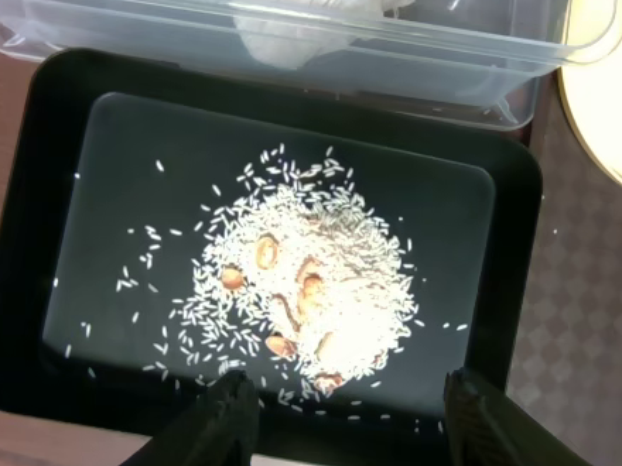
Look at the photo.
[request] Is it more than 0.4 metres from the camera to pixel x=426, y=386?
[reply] no
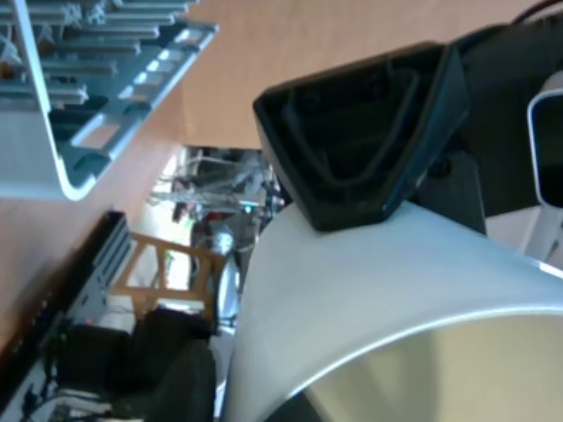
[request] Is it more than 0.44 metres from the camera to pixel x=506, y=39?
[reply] no
